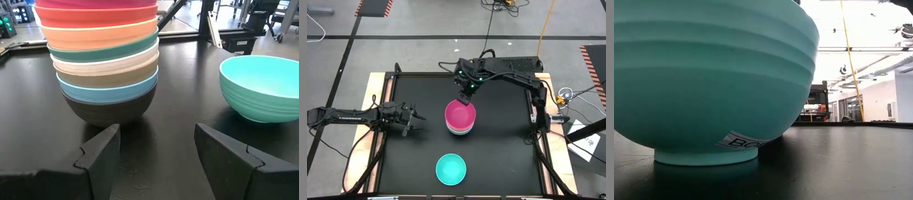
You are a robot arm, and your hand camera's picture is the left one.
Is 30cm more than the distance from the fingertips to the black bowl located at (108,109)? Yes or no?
yes
